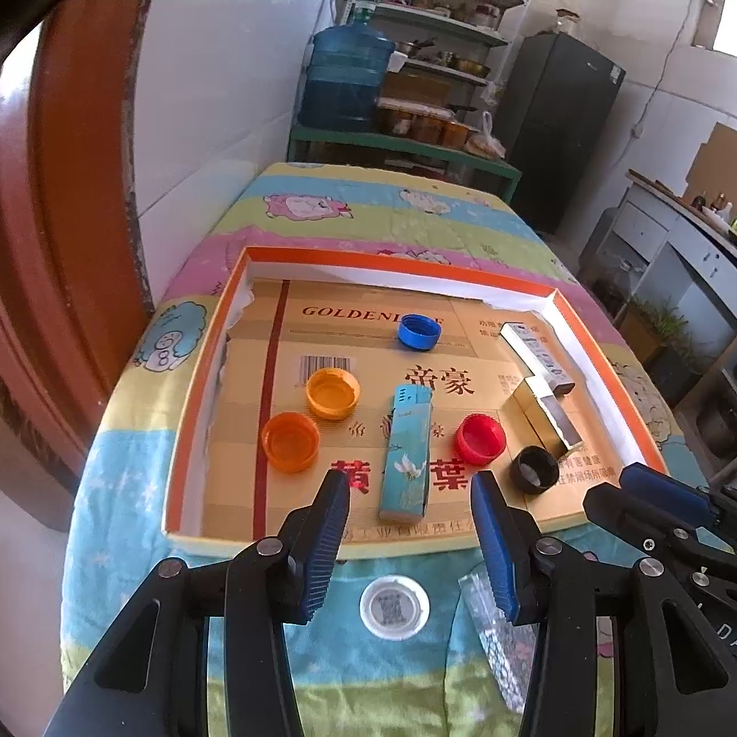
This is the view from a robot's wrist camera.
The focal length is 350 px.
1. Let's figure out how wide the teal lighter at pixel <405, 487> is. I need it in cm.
2.2 centimeters.
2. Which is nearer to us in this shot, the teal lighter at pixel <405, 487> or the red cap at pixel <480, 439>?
The teal lighter.
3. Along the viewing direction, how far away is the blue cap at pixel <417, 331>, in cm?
26.1 centimeters.
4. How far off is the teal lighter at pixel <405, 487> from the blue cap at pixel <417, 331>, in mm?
130 millimeters.
